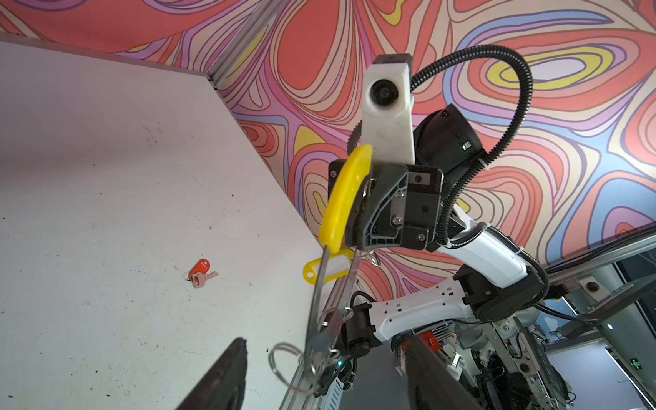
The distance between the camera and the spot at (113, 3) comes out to 49 centimeters.
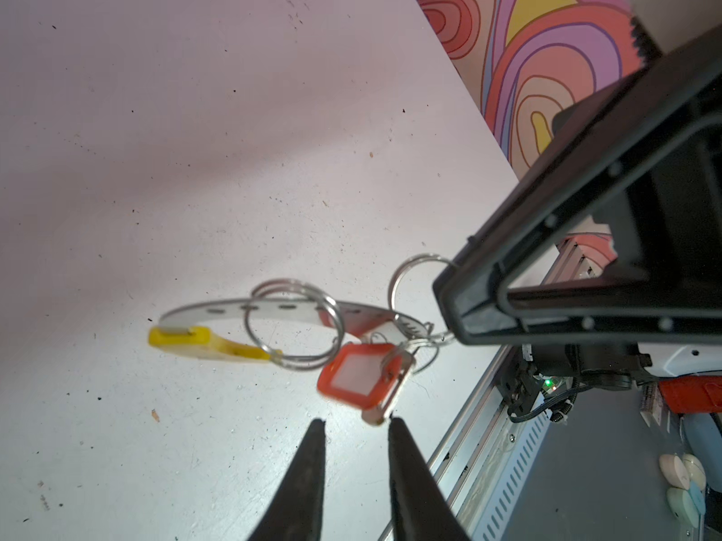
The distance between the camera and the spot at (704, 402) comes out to 59 centimeters.
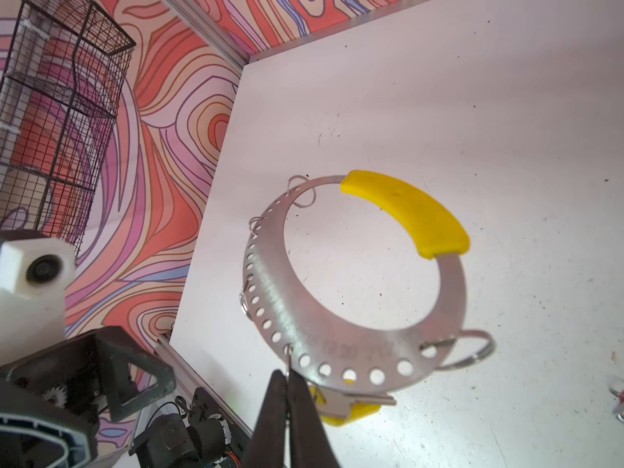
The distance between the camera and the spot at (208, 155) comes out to 69 centimeters.
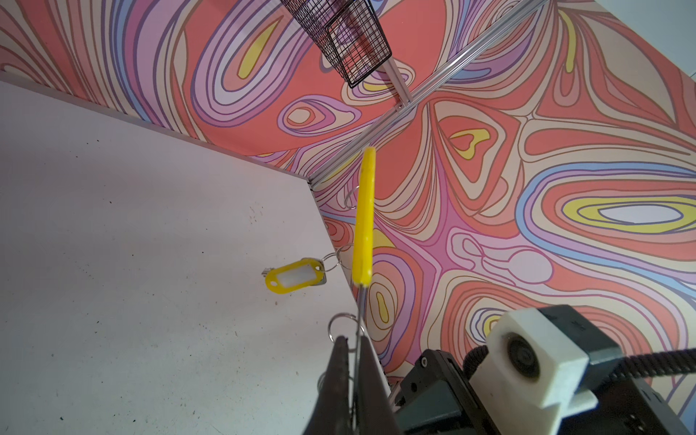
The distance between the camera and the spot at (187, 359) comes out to 36 centimeters.
